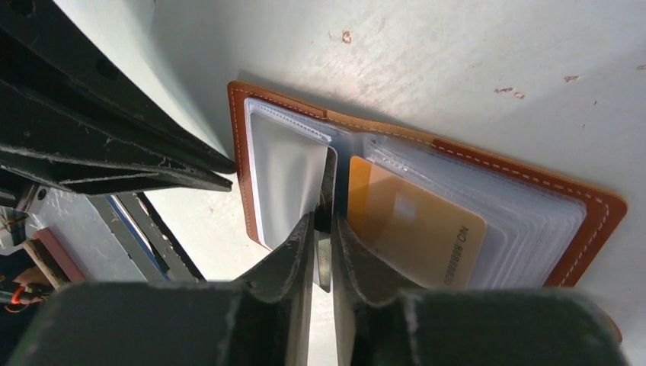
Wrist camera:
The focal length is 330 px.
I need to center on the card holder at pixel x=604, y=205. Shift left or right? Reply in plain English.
To grasp the card holder, the jaws have to slide right.

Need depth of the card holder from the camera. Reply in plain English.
The scene depth at the card holder is 9.5 centimeters.

